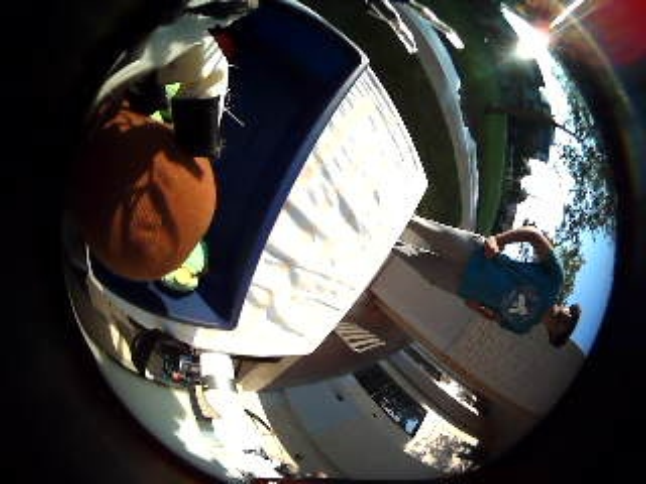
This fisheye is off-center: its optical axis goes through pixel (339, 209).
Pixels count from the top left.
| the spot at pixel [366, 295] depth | 189 cm |
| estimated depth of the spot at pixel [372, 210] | 35 cm |
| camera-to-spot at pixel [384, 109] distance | 28 cm |
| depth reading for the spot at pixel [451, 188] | 229 cm |
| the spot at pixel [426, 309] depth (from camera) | 131 cm |
